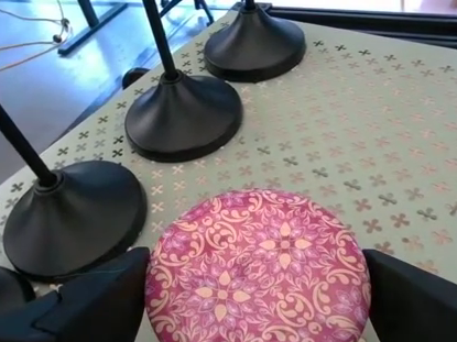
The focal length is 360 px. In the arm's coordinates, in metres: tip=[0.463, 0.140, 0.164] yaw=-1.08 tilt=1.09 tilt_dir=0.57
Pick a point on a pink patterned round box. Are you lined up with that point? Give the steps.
Pink patterned round box: pixel (256, 287)
Spot straight below the gripper: (253, 263)
Error right in the image: about 0.001 m
Error up in the image: about -0.017 m
Image right, in the arm's axes = (cos(yaw), sin(yaw)) = (cos(-1.08), sin(-1.08)) = (0.471, -0.882)
Image up, in the arm's axes = (-sin(yaw), cos(yaw)) = (0.882, 0.471)
Move = error right * image right + error up * image up = 0.001 * (0.471, -0.882) + (-0.017) * (0.882, 0.471) = (-0.015, -0.009) m
Goal = tip + move = (0.463, 0.140) + (-0.015, -0.009) = (0.448, 0.131) m
Length of the move = sqrt((-0.015)^2 + (-0.009)^2) = 0.017 m
Lined up (within 0.02 m)? 0.017 < 0.02, so yes
